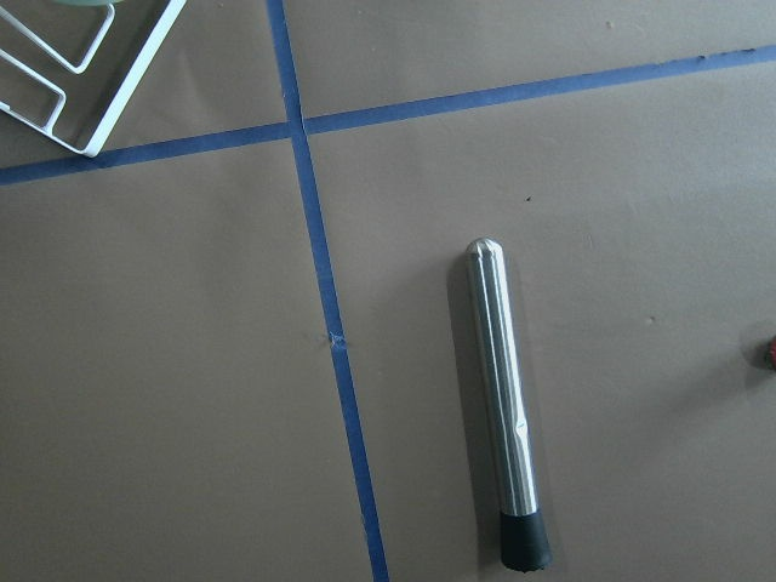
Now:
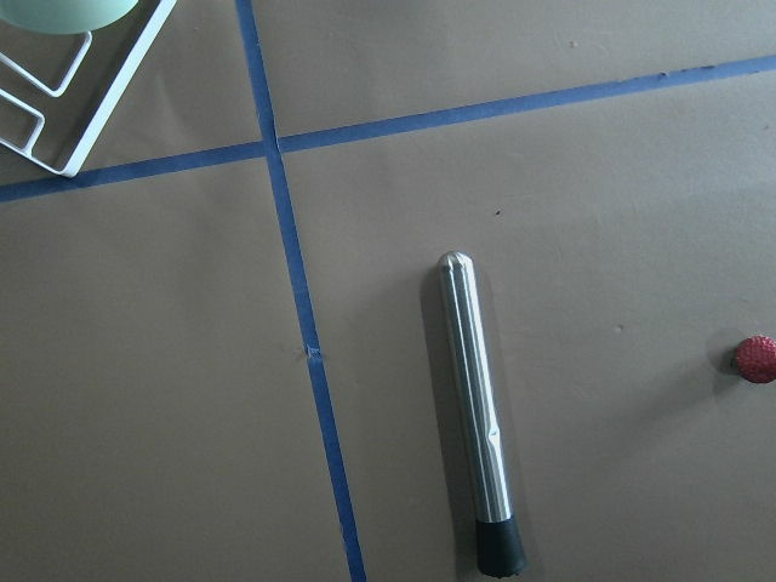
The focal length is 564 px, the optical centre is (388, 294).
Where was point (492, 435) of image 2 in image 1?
[519, 427]
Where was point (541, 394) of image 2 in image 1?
[569, 386]
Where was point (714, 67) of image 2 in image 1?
[755, 50]
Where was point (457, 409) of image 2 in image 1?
[483, 400]
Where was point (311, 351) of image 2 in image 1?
[335, 338]
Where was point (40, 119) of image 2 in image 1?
[61, 96]
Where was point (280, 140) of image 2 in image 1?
[306, 121]
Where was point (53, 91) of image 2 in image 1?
[75, 67]
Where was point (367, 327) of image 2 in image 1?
[393, 315]
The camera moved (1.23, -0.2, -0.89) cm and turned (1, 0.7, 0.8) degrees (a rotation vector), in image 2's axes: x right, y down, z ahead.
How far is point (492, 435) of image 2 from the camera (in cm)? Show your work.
Same point in image 1: (519, 427)
Lens distortion: small
With the camera's turn undone = (519, 427) rotated by (-1, -0.7, -0.8) degrees = (514, 435)
Parallax in x = 514 − 492 = 22 px
Pixels from centre = 514 − 388 = 126 px
Depth = (focal length × move right − pixels from centre × move ahead) ÷ parallax = (564 × 1.23 − 126 × (-0.89)) ÷ 22 = (693.72 − (-112.14)) ÷ 22 = 805.86 ÷ 22 = 36.6 cm
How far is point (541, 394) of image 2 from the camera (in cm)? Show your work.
Same point in image 1: (569, 386)
Lens distortion: small
With the camera's turn undone = (569, 386) rotated by (-1, -0.7, -0.8) degrees = (563, 393)
Parallax in x = 563 − 541 = 22 px
Pixels from centre = 563 − 388 = 175 px
Depth = (focal length × move right − pixels from centre × move ahead) ÷ parallax = (564 × 1.23 − 175 × (-0.89)) ÷ 22 = (693.72 − (-155.75)) ÷ 22 = 849.47 ÷ 22 = 38.6 cm
